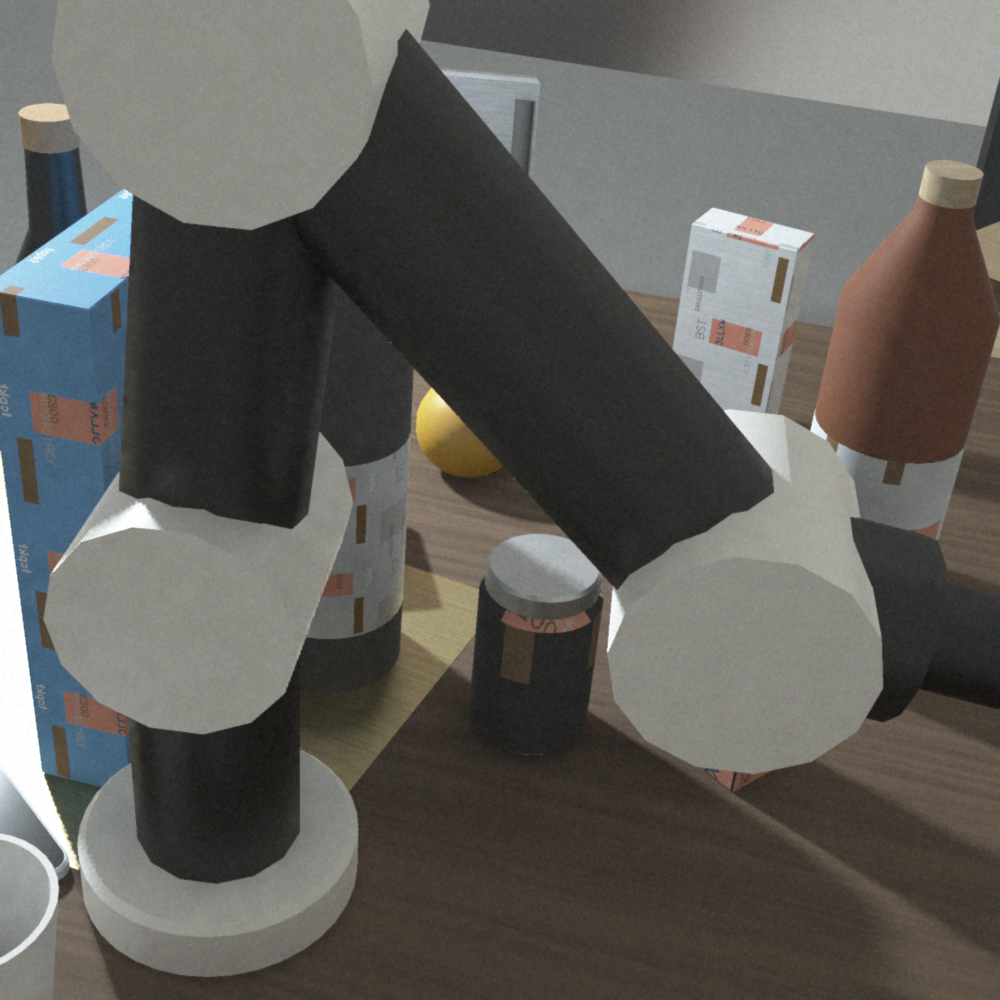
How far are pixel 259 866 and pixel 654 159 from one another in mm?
3939

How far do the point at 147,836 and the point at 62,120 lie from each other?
0.371m

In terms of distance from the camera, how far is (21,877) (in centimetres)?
61.4

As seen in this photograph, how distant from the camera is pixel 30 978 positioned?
1.896 feet

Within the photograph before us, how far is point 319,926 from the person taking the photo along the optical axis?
68.6cm

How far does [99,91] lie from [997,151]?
3647 mm

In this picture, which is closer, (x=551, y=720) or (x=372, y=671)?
(x=551, y=720)

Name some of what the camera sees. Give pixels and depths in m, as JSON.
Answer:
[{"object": "box", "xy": [741, 307], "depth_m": 1.080}]

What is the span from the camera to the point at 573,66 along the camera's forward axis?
16.946 feet

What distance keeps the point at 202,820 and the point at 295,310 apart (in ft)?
0.838

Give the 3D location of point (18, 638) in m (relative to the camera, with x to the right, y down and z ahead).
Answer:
(-0.289, 0.083, 0.868)

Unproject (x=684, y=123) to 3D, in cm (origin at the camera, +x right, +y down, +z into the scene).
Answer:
(60.1, -122.6, 470.5)

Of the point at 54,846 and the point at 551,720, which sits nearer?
the point at 54,846

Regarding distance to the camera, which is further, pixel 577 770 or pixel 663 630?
pixel 577 770

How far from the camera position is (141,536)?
0.551 m

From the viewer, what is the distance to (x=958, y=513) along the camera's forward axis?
1.070 metres

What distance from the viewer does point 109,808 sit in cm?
70.9

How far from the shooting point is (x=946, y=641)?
0.571m
